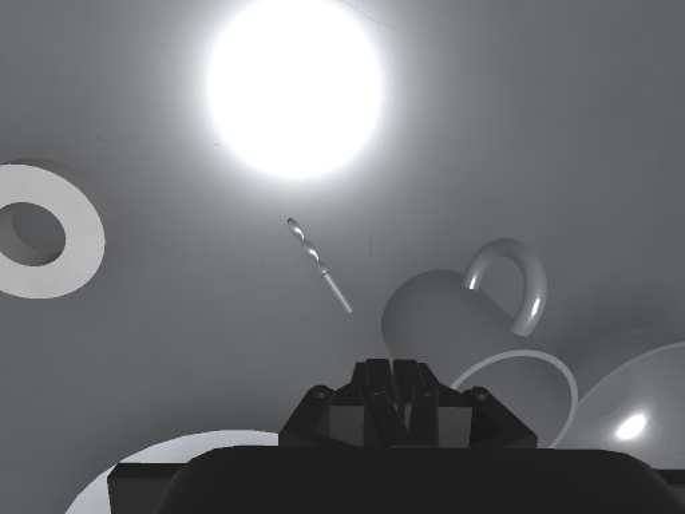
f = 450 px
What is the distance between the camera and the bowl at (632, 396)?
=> 0.338 metres.
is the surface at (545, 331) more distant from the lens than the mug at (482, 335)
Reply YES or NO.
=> YES.
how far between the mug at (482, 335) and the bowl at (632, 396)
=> 0.213 metres.
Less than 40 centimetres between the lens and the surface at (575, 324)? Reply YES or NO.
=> YES.
